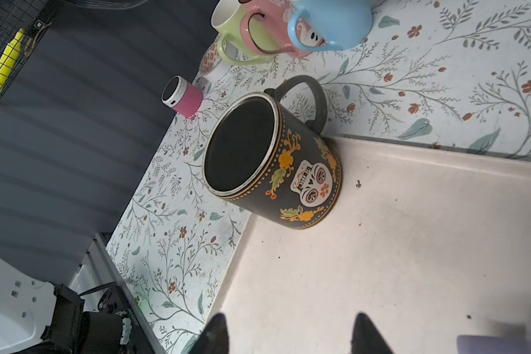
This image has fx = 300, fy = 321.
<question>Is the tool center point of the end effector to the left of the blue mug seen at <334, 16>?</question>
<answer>yes</answer>
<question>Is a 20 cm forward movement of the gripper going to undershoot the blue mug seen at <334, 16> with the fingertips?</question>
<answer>yes</answer>
